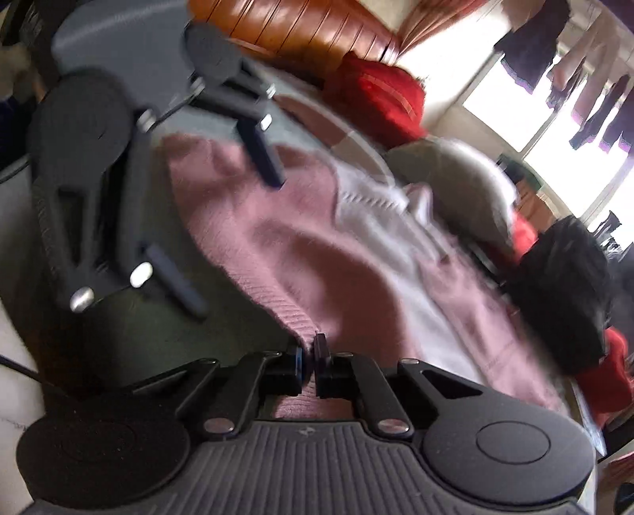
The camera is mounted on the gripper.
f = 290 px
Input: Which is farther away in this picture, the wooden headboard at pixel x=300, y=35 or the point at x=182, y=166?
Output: The wooden headboard at pixel x=300, y=35 is the more distant one.
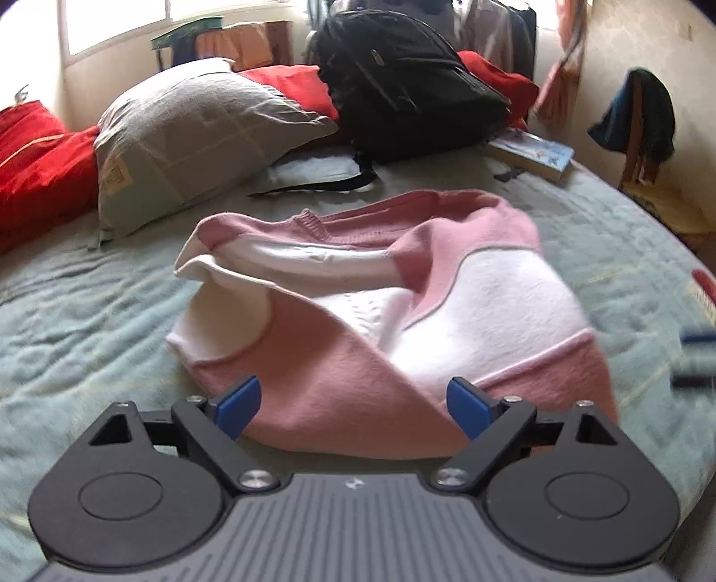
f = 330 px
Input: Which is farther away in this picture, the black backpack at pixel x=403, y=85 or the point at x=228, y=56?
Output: The point at x=228, y=56 is the more distant one.
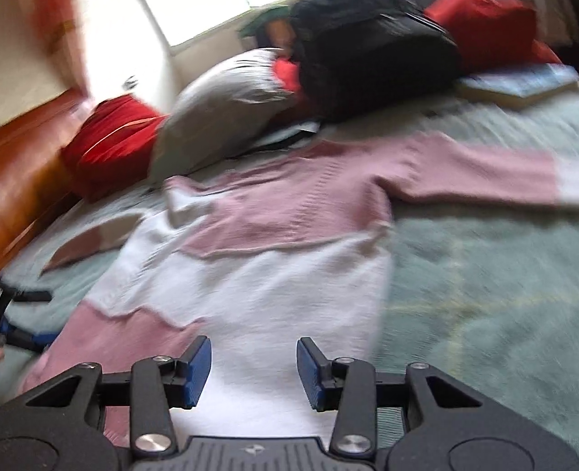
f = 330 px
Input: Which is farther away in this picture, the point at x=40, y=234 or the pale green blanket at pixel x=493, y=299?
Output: The point at x=40, y=234 is the more distant one.
